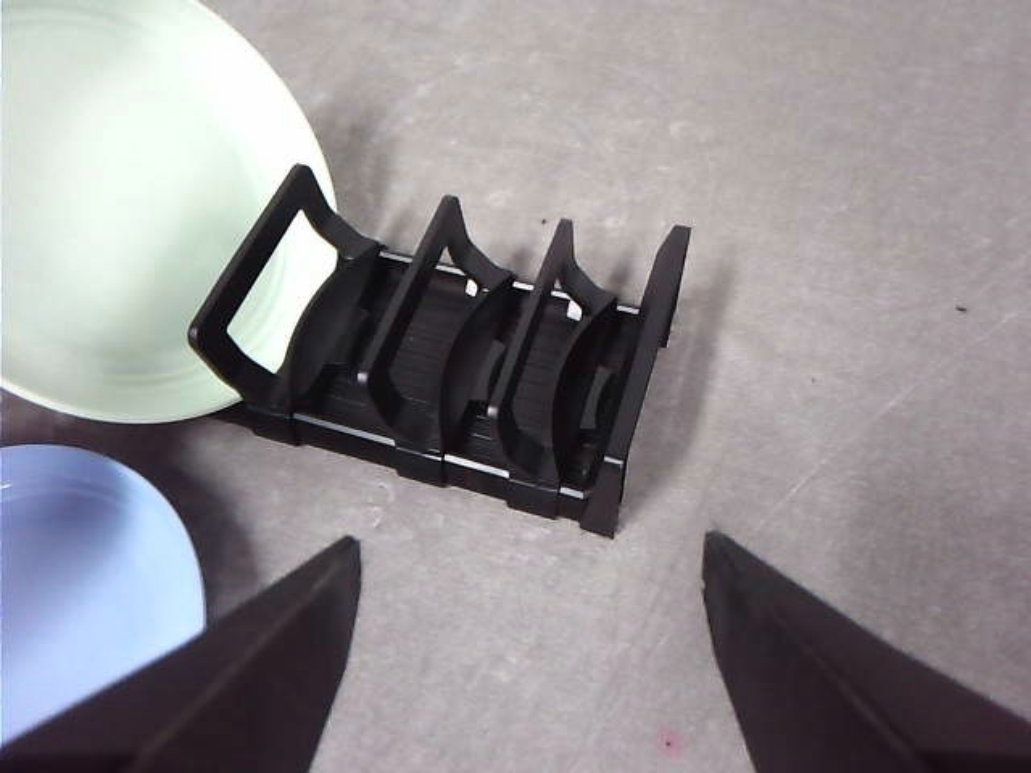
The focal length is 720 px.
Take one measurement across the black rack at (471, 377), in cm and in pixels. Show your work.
Real span: about 18.7 cm
Edges: (228, 267), (646, 381)
Span in pixels = sqrt((646 - 228)^2 + (381 - 267)^2) = 433 px
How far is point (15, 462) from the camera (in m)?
0.330
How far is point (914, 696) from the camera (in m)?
0.074
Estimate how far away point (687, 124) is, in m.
0.451
